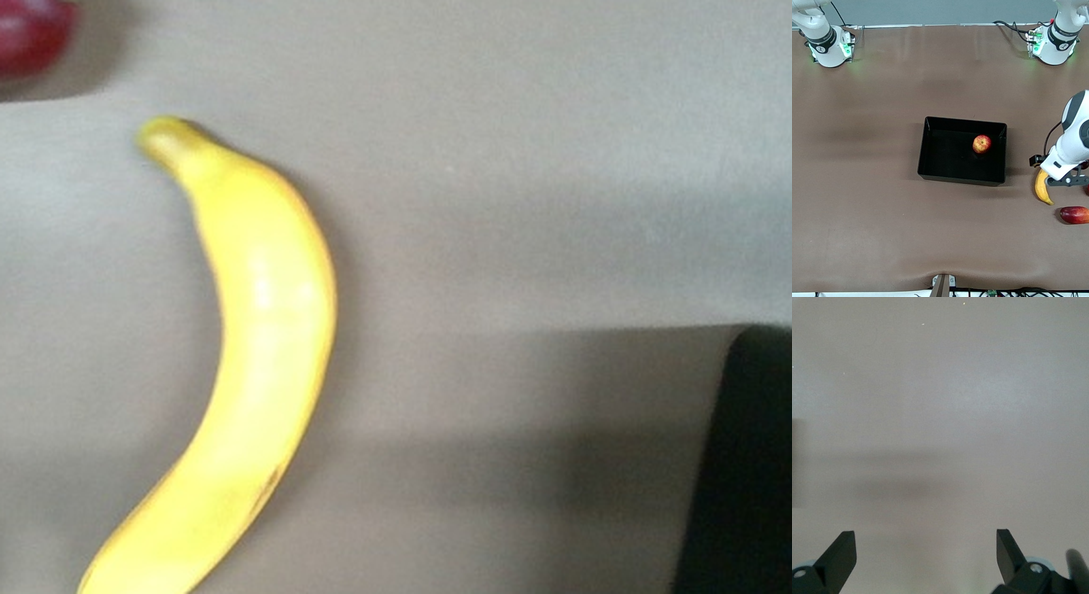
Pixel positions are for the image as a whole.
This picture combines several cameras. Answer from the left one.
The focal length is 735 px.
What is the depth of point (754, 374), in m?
0.241
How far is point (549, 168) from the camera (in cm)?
25.5
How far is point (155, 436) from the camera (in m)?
0.289
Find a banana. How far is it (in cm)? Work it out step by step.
Pixel: (232, 392)
Opposite edges: (188, 593), (247, 155)
Span in pixels = √((247 - 188)² + (593 - 155)²) = 442 px
Physical span ≈ 15.7 cm
Distance = focal length × physical span / span in pixels = 735 × 15.7 / 442 = 26.1 cm
